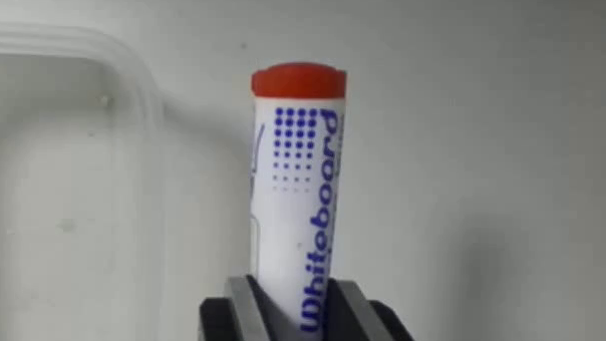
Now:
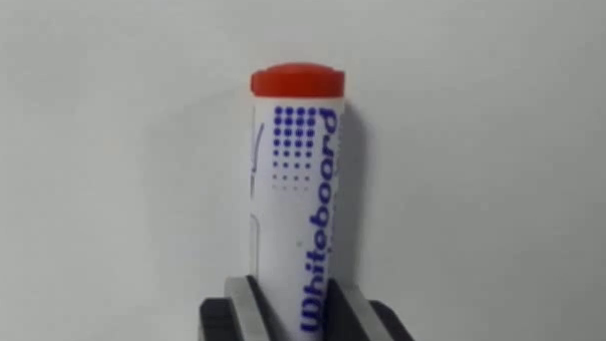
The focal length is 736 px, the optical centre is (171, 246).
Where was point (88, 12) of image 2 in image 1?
out of view
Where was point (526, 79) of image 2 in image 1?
out of view
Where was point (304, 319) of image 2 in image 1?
moved
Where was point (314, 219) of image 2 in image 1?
moved
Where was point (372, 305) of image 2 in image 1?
on the gripper
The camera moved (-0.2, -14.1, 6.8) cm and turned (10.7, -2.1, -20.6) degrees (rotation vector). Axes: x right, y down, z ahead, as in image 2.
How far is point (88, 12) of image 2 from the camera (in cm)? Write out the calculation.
Match in image 1: out of view, so can't triangulate
Estimated depth ≈ 17.3 cm
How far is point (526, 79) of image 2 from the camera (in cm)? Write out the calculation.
Match in image 1: out of view, so can't triangulate
Estimated depth ≈ 17.3 cm
